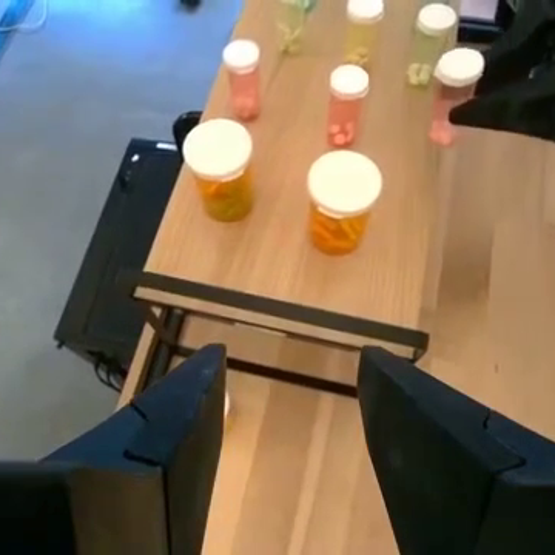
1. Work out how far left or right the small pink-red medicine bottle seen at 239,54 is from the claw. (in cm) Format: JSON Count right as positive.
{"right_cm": -1.8}
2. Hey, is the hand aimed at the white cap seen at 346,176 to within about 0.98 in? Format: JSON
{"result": false}
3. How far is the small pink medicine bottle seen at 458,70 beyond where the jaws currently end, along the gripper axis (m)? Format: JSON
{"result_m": 0.253}
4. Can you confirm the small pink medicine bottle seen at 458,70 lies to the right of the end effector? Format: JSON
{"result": true}
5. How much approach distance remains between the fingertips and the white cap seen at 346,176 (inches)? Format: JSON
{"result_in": 9.0}
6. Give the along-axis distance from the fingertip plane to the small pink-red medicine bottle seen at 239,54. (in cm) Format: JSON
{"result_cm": 32.0}
